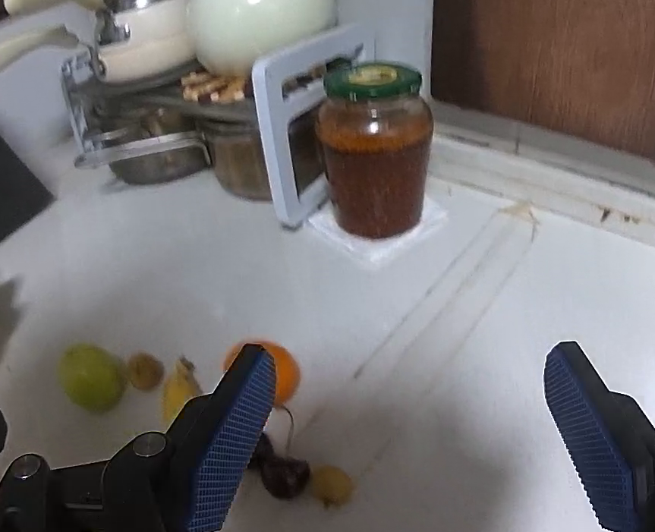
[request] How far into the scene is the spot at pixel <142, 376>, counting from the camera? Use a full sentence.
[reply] The spot at pixel <142, 376> is at a depth of 31.3 centimeters.
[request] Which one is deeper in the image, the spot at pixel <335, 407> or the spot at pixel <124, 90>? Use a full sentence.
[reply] For the spot at pixel <124, 90> versus the spot at pixel <335, 407>, the deeper object is the spot at pixel <124, 90>.
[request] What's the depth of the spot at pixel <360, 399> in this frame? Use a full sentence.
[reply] The scene depth at the spot at pixel <360, 399> is 30.2 centimeters.
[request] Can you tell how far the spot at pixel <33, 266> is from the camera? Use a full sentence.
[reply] The camera sees the spot at pixel <33, 266> at a depth of 45.9 centimeters.
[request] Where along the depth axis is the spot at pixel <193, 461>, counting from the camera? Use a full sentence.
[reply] In this image, the depth of the spot at pixel <193, 461> is roughly 7.5 centimeters.
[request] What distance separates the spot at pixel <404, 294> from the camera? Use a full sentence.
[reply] The spot at pixel <404, 294> sits 37.3 centimeters from the camera.
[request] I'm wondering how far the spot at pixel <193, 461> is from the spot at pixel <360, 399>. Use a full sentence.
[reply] The distance from the spot at pixel <360, 399> to the spot at pixel <193, 461> is 23.8 centimeters.
